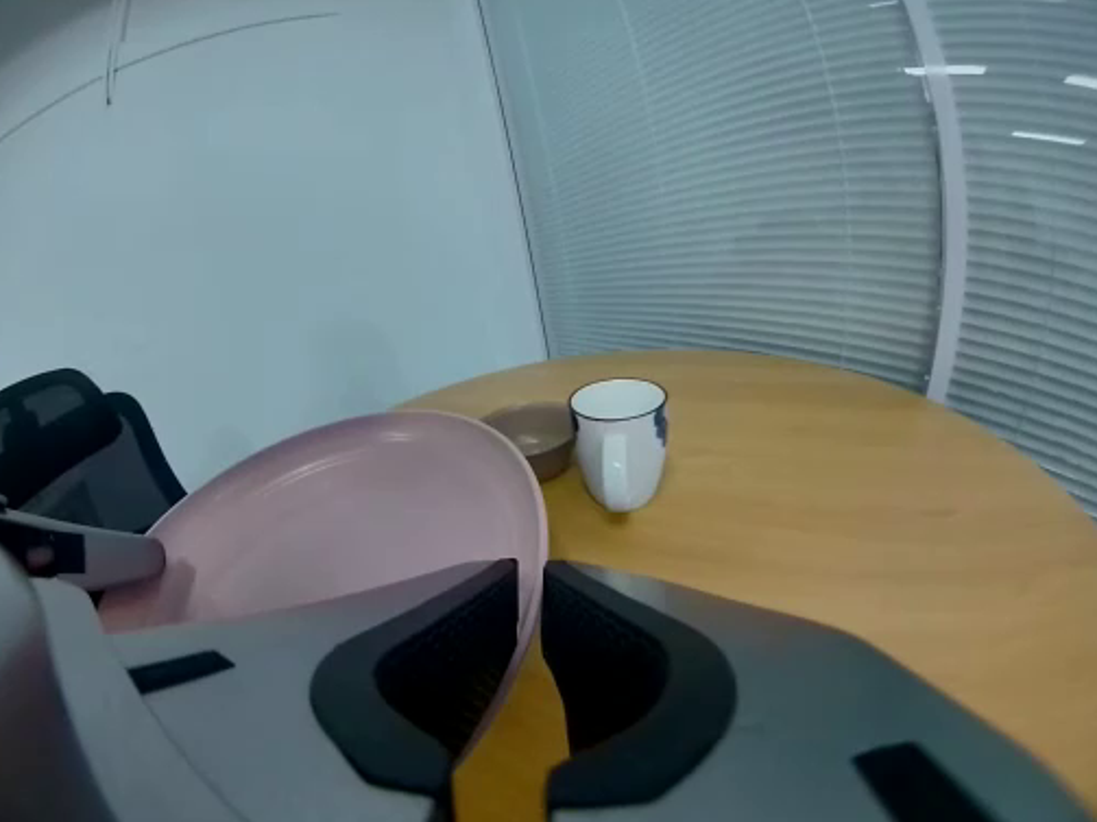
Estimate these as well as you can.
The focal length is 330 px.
the mug physical width = 6.4 cm
